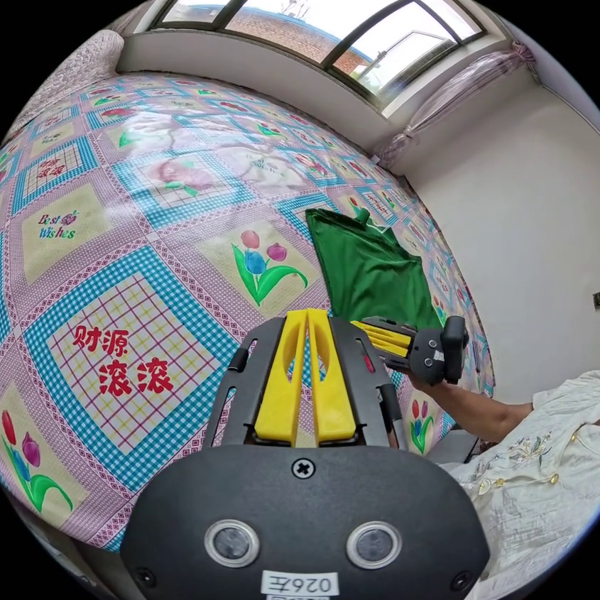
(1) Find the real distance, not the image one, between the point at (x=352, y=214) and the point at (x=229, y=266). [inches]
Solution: Around 22.1 in
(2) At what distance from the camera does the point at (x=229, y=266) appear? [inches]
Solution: Around 13.8 in
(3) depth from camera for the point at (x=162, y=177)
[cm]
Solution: Around 35.0 cm
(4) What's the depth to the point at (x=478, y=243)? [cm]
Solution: Around 120.6 cm
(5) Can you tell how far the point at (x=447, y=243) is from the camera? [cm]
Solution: Around 146.8 cm
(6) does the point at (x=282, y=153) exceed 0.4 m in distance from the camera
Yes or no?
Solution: Yes
